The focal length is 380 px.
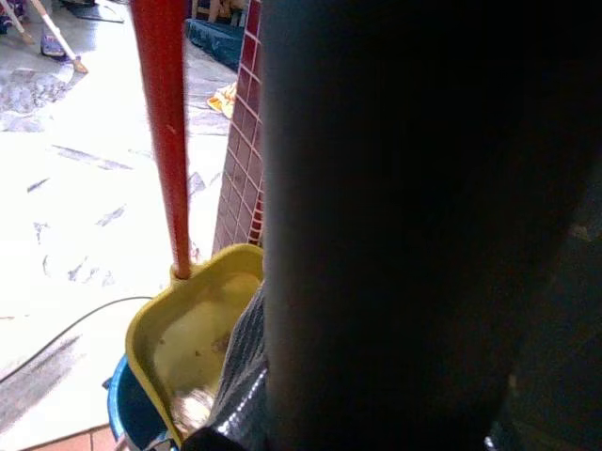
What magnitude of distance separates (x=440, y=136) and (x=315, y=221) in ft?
0.073

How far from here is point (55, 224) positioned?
3.782 ft

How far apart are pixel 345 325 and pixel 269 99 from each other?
0.130ft

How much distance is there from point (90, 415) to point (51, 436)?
0.067 m

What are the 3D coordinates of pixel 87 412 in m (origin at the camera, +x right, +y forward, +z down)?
(-0.435, 0.763, 0.396)

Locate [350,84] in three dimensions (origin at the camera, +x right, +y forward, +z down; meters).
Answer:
(0.007, 0.054, -0.019)

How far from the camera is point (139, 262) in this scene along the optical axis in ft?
3.623

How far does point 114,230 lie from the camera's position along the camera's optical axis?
1187mm

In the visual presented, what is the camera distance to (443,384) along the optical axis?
6.8 centimetres

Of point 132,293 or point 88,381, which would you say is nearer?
point 88,381

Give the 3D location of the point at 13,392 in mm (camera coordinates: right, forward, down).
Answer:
(-581, 764, 355)

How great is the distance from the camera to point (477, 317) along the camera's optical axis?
6.3 cm

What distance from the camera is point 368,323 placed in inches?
2.51

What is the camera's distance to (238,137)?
0.655 metres

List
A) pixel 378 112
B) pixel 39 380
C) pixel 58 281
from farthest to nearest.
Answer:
pixel 58 281 > pixel 39 380 > pixel 378 112

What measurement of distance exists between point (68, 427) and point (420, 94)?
93.4 centimetres

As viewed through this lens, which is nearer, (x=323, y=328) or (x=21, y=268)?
(x=323, y=328)

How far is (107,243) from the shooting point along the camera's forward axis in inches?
44.77

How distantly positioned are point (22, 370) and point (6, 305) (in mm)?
192

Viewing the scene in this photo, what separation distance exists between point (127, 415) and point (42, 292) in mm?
563

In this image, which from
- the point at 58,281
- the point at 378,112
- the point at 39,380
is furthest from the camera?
the point at 58,281

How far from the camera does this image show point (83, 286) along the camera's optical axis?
3.263ft
